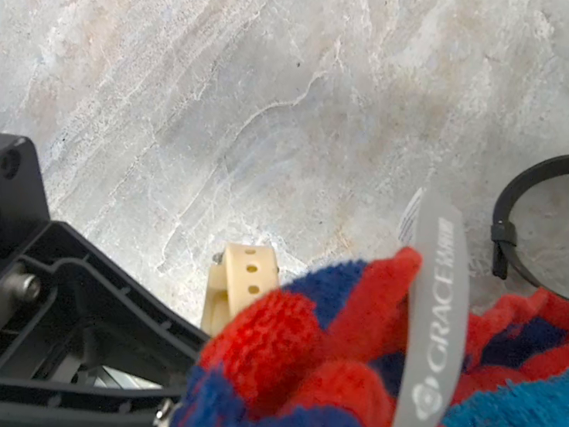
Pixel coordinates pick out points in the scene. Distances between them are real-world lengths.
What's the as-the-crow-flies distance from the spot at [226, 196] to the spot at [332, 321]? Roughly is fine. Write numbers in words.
Ten inches

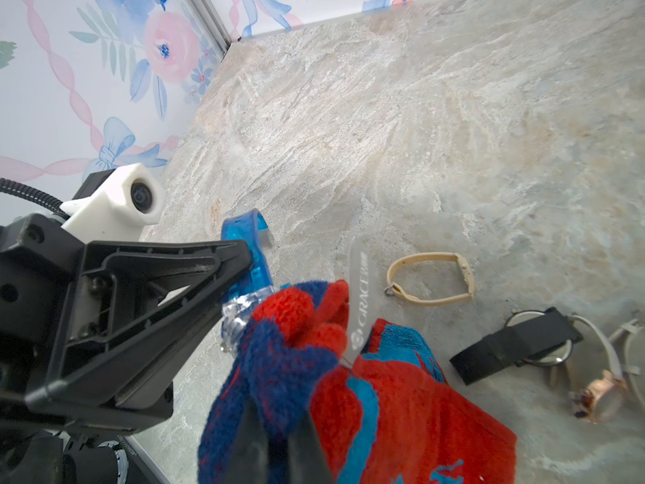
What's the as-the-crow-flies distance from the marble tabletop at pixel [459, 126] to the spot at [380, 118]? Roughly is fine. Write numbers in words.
Four inches

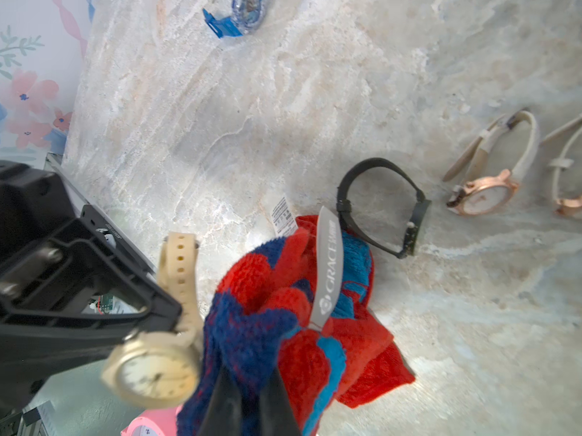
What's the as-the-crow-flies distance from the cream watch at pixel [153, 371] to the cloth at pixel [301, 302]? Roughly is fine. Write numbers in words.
Two inches

